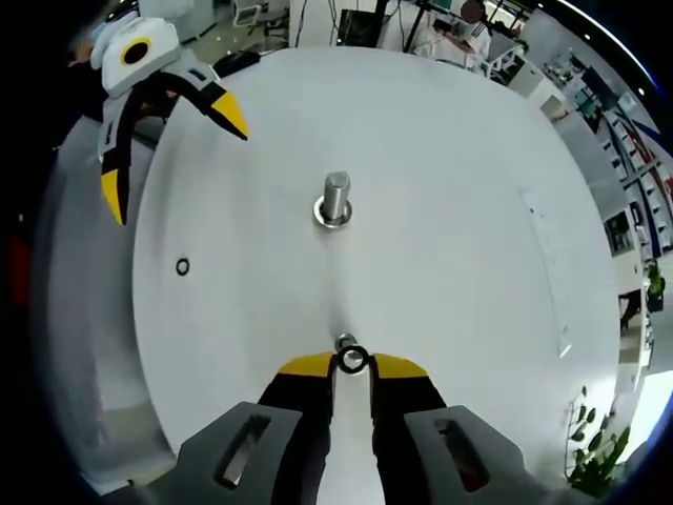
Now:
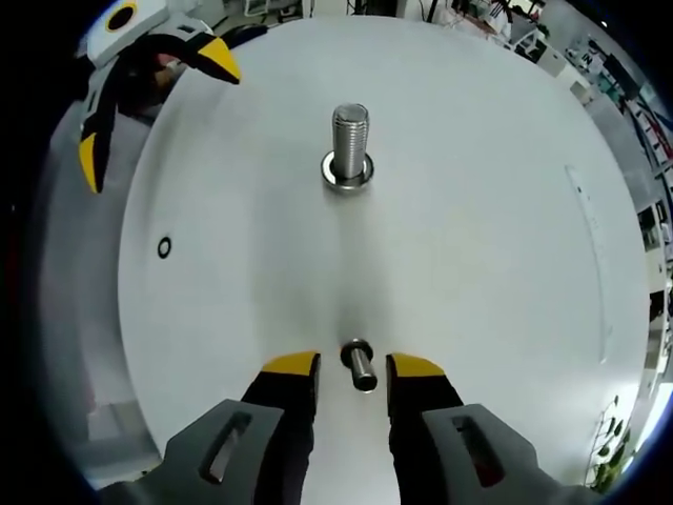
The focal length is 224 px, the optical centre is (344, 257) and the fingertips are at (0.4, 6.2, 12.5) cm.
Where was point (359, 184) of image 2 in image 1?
[340, 224]
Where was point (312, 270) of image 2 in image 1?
[308, 288]
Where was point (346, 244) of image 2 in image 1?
[332, 268]
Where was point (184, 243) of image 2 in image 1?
[200, 264]
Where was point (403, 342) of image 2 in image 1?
[383, 345]
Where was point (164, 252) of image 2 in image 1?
[183, 270]
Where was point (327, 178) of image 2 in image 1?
[317, 218]
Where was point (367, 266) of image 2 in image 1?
[348, 285]
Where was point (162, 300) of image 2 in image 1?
[181, 311]
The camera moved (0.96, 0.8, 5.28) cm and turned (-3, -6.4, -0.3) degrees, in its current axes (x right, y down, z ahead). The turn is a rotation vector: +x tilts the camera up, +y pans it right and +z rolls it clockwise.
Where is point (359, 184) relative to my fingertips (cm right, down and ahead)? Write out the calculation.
In image 1: (340, 224)
Lens distortion: small
Corrected for the turn = (340, 224) rotated by (3, 6.4, 0.3) degrees = (365, 212)
Parallax in y = 212 − 184 = 28 px
Pixels from centre = 212 − 257 = -45 px
Depth = (focal length × move down − pixels from centre × move ahead) / parallax = (224 × 0.8 − (-45) × 5.28) / 28 = (179.2 − (-237.6)) / 28 = 416.8 / 28 = 14.9 cm
Right of the camera = (x − centre x) × depth / focal length = (359 − 344) × 14.9 / 224 = 1.0 cm
Down from the camera = (y − centre y) × depth / focal length = (184 − 257) × 14.9 / 224 = -4.9 cm
From the fingertips = (right, down, depth) − fingertips = (1.0, -4.9, 14.9) − (0.4, 6.2, 12.5) = (0.6, -11.1, 2.4) cm
Between the fingers? no
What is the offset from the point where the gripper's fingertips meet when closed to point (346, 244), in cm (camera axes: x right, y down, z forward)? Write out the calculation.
In image 1: (332, 268)
Lens distortion: small
Corrected for the turn = (332, 268) rotated by (3, 6.4, 0.3) degrees = (357, 256)
Parallax in y = 256 − 244 = 12 px
Pixels from centre = 256 − 257 = -1 px
Depth = (focal length × move down − pixels from centre × move ahead) / parallax = (224 × 0.8 − (-1) × 5.28) / 12 = (179.2 − (-5.28)) / 12 = 184.48 / 12 = 15.4 cm
Right of the camera = (x − centre x) × depth / focal length = (346 − 344) × 15.4 / 224 = 0.1 cm
Down from the camera = (y − centre y) × depth / focal length = (244 − 257) × 15.4 / 224 = -0.9 cm
From the fingertips = (right, down, depth) − fingertips = (0.1, -0.9, 15.4) − (0.4, 6.2, 12.5) = (-0.3, -7.1, 2.9) cm
Between the fingers? no
